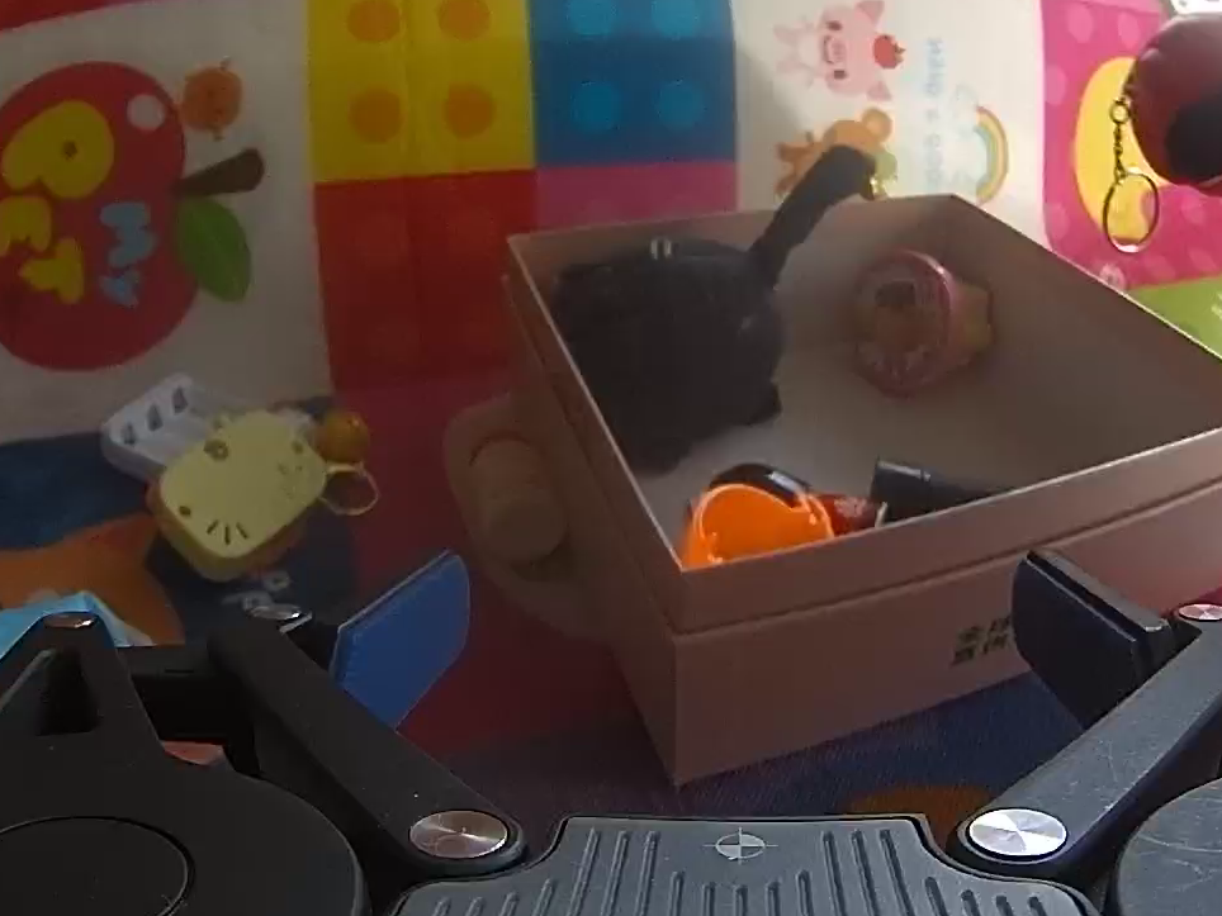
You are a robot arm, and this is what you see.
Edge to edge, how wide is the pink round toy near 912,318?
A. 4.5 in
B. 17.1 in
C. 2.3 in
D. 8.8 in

C.

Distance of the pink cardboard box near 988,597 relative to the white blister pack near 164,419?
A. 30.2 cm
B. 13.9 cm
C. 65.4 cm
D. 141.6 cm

A.

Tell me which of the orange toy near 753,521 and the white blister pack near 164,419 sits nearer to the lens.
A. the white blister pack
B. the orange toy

B.

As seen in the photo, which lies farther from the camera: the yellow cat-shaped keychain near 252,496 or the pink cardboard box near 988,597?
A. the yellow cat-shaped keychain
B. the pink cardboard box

A.

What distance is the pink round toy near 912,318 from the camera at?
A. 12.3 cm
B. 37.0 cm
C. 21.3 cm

B.

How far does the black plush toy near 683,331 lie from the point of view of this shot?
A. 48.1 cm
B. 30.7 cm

B.

